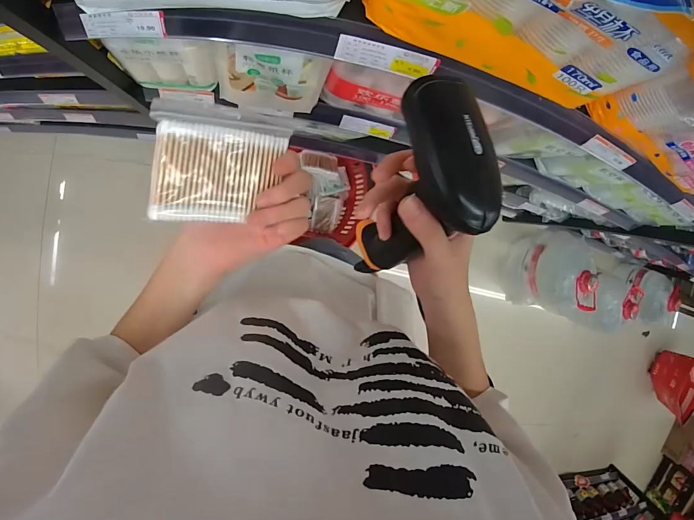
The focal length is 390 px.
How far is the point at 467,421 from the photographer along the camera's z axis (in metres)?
0.254

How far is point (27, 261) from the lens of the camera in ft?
3.629

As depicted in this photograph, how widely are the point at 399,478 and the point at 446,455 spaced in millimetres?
34

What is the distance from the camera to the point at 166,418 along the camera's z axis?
20.8 centimetres

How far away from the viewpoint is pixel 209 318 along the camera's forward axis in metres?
0.320

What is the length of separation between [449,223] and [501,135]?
450 mm

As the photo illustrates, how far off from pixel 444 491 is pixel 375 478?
1.80 inches

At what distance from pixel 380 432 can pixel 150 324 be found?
222 mm

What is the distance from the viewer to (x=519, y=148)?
0.605 m

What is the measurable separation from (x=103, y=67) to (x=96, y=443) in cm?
50.7

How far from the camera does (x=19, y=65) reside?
39.6cm

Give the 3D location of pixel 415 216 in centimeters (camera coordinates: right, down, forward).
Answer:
(4.4, -2.7, 24.3)

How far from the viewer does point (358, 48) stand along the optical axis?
342mm

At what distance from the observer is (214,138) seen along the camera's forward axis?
26.3 cm

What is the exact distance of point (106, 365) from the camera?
28.6cm

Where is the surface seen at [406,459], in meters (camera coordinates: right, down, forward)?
(0.044, 0.127, 0.228)

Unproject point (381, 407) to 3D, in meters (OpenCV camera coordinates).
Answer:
(0.028, 0.102, 0.262)
